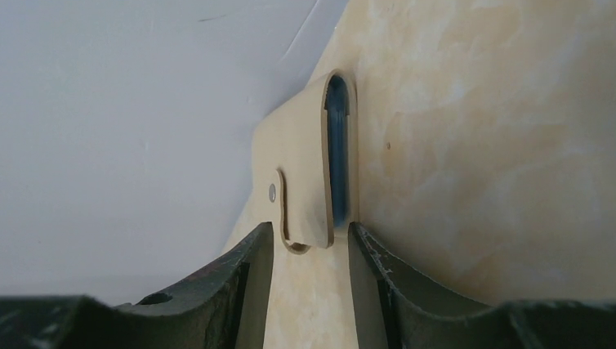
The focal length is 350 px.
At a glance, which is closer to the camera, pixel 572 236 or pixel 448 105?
pixel 572 236

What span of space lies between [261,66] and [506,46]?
0.137 metres

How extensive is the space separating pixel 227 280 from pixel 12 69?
16.9cm

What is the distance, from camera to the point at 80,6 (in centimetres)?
15.3

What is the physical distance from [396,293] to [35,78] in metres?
0.201

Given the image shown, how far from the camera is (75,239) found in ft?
1.136

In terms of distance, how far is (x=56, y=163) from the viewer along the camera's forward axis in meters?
0.242

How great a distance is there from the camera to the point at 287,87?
21.7 centimetres

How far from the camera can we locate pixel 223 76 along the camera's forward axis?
0.660 ft

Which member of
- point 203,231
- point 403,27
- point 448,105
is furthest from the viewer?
point 203,231

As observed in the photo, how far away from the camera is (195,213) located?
348 mm

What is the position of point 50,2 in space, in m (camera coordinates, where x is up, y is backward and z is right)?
(0.071, -0.149, -0.106)

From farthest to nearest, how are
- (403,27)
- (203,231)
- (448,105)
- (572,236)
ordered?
(203,231) → (403,27) → (448,105) → (572,236)

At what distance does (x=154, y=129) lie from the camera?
22.9 cm

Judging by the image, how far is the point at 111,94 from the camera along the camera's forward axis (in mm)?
198

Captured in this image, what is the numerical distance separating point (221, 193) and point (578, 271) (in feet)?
0.922

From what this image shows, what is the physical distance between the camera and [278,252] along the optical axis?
243 millimetres

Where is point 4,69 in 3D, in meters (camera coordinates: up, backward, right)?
(0.050, -0.173, -0.145)

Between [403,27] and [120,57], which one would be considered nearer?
[403,27]

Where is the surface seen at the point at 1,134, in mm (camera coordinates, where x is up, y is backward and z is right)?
(23, -209, -178)

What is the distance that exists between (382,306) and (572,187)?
4.8 cm

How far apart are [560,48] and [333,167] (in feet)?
0.309

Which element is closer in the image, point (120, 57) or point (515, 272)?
point (515, 272)
